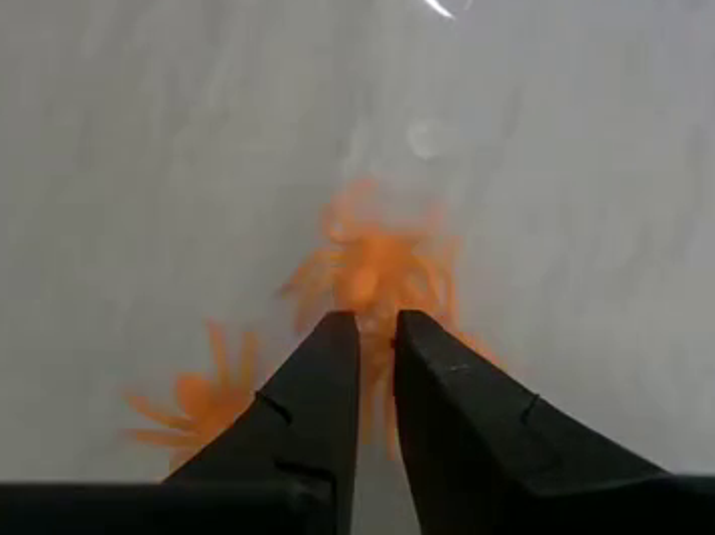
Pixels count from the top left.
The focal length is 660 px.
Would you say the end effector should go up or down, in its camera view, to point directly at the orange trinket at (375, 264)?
Up.
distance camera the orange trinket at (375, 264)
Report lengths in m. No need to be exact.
Around 0.12 m.
